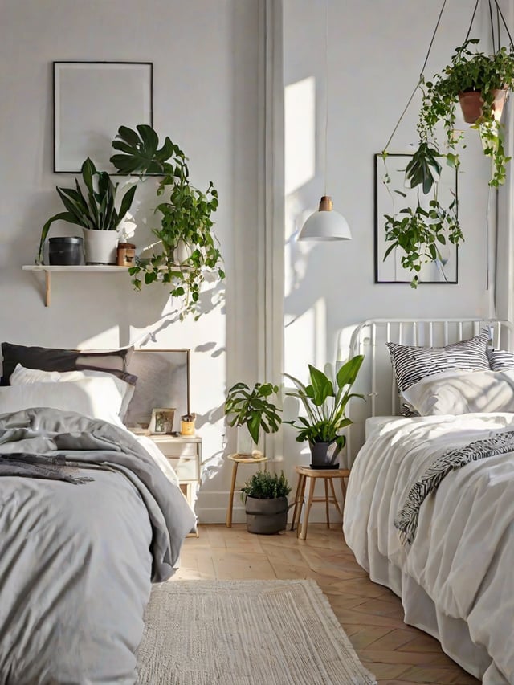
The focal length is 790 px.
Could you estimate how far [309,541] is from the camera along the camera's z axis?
4.20 m

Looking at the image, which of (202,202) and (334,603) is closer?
(334,603)

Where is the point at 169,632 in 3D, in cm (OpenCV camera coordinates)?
(-32, 105, 288)

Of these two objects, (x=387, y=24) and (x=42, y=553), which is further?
(x=387, y=24)

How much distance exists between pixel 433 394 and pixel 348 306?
1.00m

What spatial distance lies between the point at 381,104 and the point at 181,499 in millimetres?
2745

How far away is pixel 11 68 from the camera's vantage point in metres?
4.56

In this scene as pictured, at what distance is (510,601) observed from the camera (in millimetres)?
2080

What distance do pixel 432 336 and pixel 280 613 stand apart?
2167mm

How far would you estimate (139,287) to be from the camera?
444cm

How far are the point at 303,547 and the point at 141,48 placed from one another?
9.72 ft

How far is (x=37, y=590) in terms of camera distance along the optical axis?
2.09 metres

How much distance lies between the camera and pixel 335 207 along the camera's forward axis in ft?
15.4

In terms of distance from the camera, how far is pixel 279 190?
4523mm

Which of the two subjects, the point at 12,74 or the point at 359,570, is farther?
the point at 12,74

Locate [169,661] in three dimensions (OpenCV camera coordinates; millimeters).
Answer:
(-287, 1050, 2619)

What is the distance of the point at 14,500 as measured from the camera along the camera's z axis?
7.76ft

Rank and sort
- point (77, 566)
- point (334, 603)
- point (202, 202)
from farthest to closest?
point (202, 202) > point (334, 603) > point (77, 566)

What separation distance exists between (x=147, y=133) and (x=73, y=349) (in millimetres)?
1306

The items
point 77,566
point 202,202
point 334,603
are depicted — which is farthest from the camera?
point 202,202

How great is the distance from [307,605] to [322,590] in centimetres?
25

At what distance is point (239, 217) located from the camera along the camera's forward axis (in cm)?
470

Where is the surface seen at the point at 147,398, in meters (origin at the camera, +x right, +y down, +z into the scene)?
(-0.64, 0.33, 4.62)
